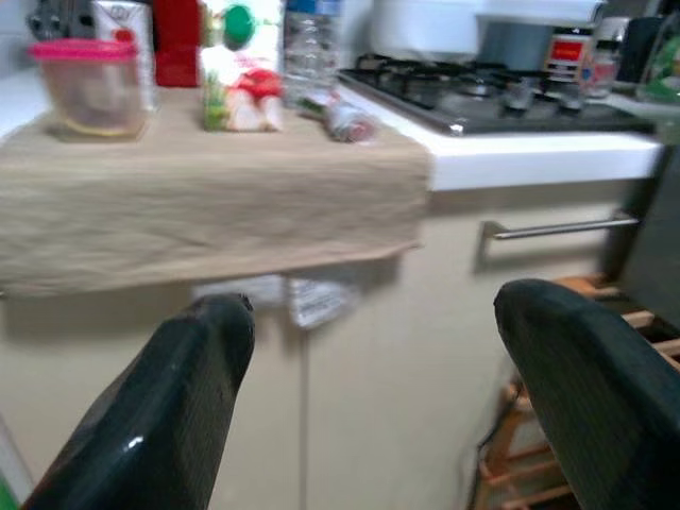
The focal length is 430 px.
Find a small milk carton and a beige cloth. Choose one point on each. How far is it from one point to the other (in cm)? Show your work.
Small milk carton: at (241, 87), depth ~ 35.7 cm
Beige cloth: at (185, 202), depth ~ 30.4 cm
Offset across the image ~ 10.6 cm
Depth offset = 35.7 - 30.4 = 5.3 cm
Total distance = sqrt(offset across the image**2 + depth offset**2) = sqrt(10.6**2 + 5.3**2) = 11.9 cm
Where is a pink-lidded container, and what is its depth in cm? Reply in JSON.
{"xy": [88, 73], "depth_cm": 29.8}
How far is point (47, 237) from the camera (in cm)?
28.5
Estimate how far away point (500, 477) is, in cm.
64.2
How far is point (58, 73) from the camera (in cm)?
29.4
